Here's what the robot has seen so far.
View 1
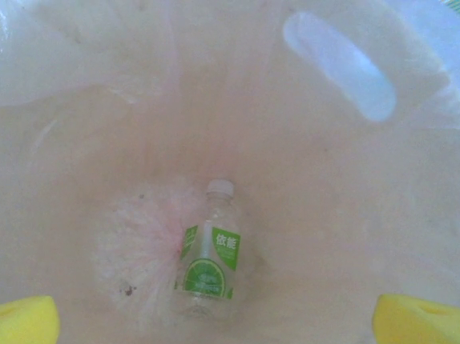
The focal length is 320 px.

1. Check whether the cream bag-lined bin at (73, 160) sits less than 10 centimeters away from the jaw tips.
Nope
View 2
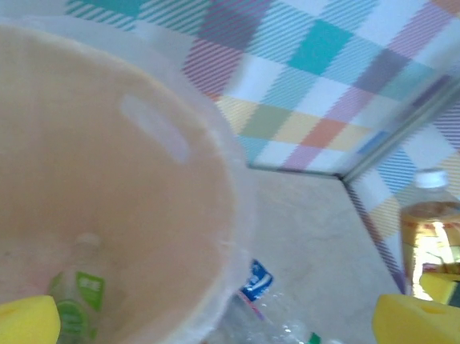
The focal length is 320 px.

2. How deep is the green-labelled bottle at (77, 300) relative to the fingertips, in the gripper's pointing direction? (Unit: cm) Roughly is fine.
20
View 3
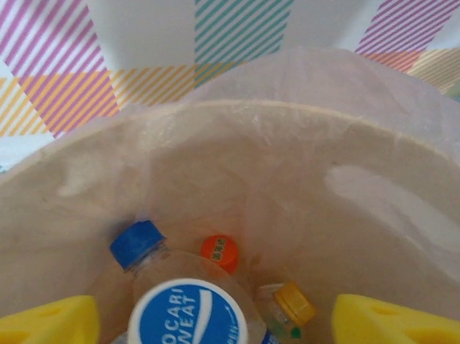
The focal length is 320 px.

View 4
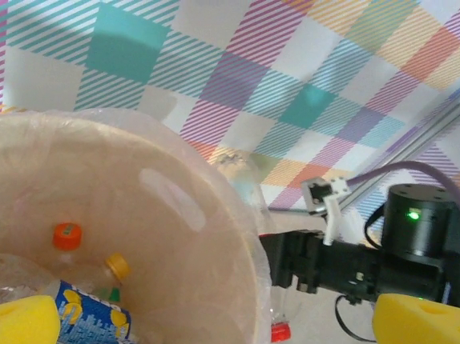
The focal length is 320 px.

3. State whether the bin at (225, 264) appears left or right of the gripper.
right
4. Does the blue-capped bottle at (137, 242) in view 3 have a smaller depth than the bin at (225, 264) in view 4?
Yep
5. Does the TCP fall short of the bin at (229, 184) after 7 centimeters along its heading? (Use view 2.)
Yep
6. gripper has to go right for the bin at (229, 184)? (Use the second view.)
Yep
